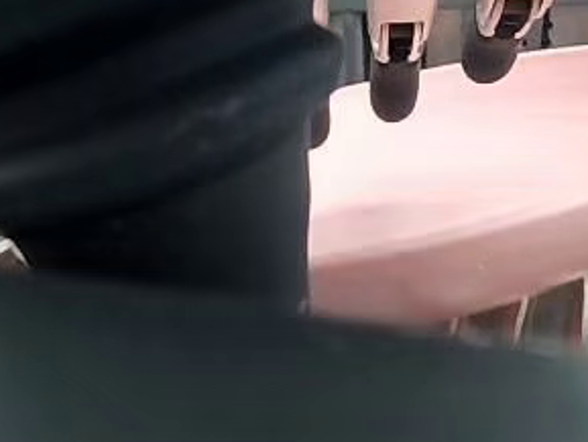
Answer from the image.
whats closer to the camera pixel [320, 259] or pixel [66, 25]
Pixel [66, 25]
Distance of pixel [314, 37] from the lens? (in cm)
6.3 centimetres
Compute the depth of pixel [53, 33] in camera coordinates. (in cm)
4.9 centimetres
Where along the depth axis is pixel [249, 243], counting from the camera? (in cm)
6.5 centimetres
